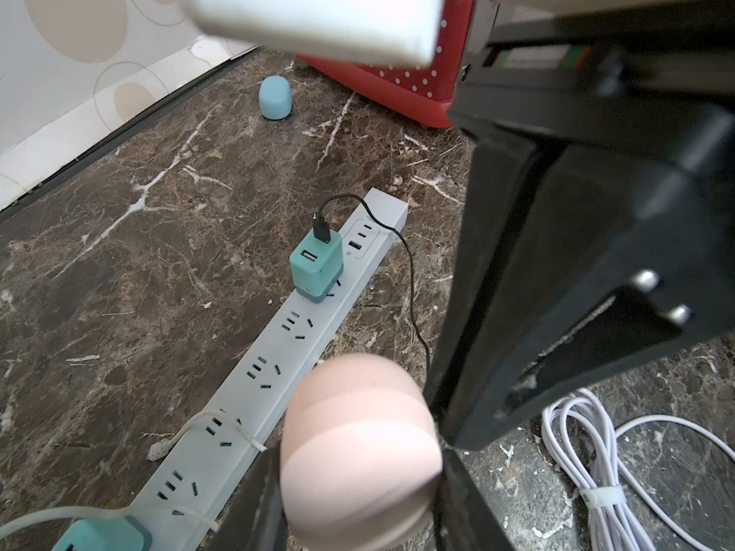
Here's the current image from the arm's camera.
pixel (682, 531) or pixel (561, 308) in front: pixel (561, 308)
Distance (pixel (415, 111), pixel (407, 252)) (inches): 7
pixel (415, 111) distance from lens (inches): 17
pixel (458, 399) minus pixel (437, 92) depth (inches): -12
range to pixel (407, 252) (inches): 14
